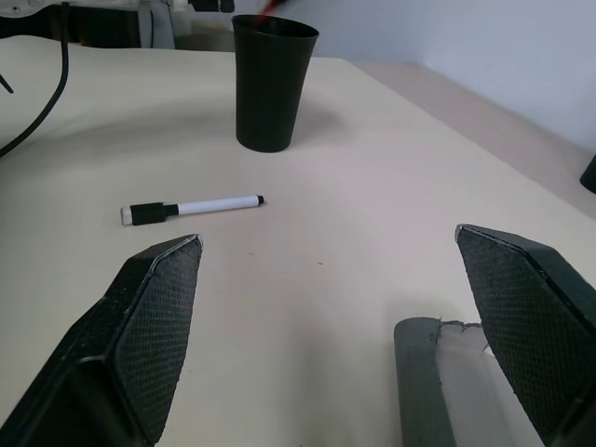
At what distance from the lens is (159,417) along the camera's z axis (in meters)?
0.070

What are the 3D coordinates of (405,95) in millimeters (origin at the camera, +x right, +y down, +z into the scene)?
(194, -217, 630)

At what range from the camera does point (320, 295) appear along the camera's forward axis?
0.237 m

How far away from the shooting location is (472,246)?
3.72 inches

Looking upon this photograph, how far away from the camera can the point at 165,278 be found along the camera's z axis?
76mm

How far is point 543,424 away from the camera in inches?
2.59

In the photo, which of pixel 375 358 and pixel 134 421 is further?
pixel 375 358

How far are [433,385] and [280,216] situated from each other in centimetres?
16.4

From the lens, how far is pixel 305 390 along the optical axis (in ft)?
0.608

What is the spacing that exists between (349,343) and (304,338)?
0.086 ft

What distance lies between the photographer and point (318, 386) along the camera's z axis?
0.616 ft

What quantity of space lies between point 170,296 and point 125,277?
0.036 feet

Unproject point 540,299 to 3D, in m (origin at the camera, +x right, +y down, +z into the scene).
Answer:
(0.046, 0.015, 0.068)

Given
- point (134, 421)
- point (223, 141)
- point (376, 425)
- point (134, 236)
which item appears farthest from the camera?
point (223, 141)

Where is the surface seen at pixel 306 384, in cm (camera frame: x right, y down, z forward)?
(0.7, 8.4, 18.8)

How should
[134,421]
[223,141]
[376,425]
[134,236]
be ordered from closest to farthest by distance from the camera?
[134,421], [376,425], [134,236], [223,141]

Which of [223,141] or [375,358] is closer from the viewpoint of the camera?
[375,358]

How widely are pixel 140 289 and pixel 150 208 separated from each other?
0.715 ft

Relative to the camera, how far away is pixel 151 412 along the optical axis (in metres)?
0.067

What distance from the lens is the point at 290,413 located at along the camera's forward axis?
175 millimetres

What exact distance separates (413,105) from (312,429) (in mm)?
544

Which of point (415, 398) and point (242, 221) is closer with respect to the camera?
point (415, 398)

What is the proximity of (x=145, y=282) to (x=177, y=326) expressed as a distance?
17mm
